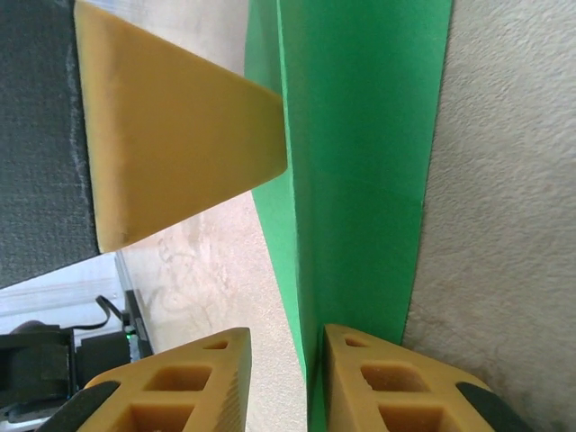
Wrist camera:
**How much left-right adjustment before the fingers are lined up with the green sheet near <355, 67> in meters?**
right: 0.016

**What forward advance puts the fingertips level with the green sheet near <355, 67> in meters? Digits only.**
0.024

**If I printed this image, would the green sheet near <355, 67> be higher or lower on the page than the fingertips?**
higher

